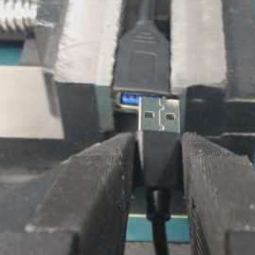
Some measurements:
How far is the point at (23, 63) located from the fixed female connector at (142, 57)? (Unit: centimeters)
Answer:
8.0 centimetres
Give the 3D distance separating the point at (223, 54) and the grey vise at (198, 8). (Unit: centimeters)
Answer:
2.8 centimetres
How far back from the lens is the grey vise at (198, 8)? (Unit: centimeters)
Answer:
22.4 centimetres
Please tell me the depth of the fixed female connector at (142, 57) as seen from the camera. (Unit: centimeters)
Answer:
20.7 centimetres
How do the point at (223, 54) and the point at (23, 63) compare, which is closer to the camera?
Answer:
the point at (223, 54)
